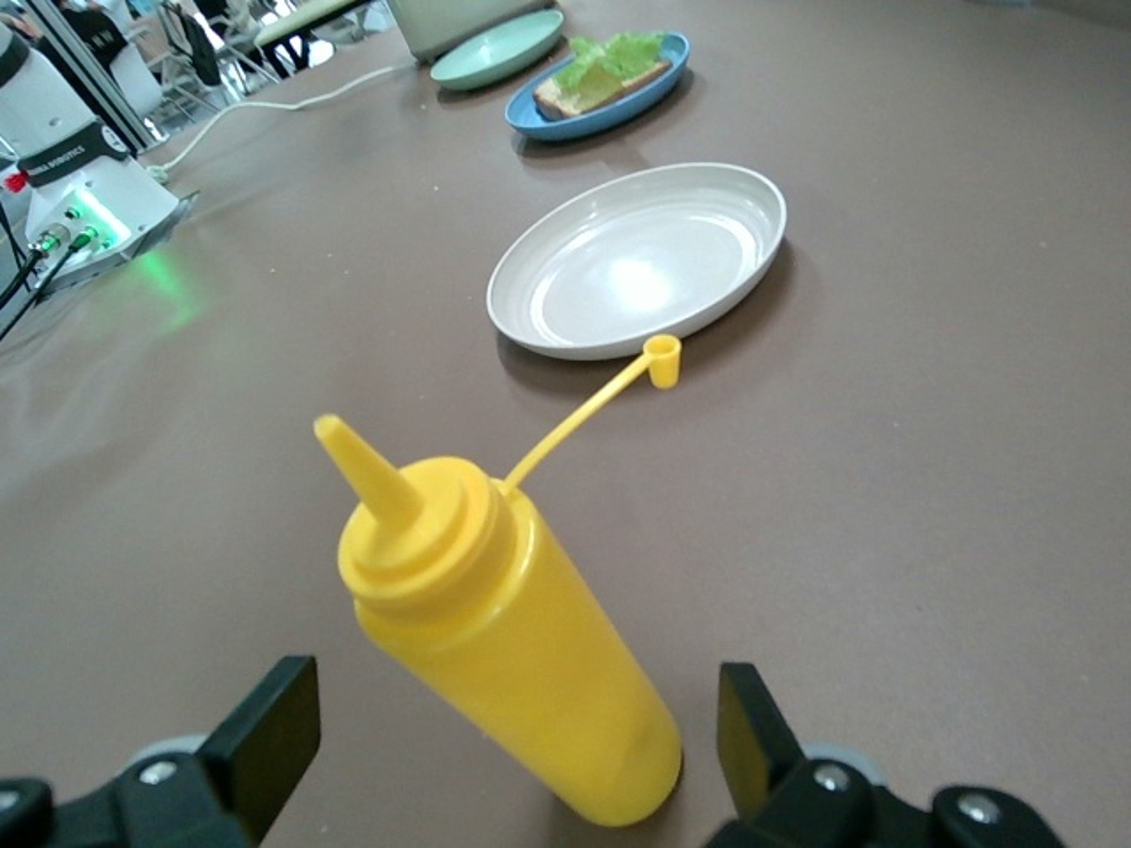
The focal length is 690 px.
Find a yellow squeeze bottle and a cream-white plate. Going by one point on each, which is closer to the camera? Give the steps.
Yellow squeeze bottle: pixel (462, 578), depth ≈ 13.6 cm
Cream-white plate: pixel (658, 251), depth ≈ 46.3 cm
Comparison: 13.6 < 46.3
Closer: yellow squeeze bottle
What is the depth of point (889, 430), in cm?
30.5
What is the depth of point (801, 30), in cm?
65.9
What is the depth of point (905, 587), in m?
0.254
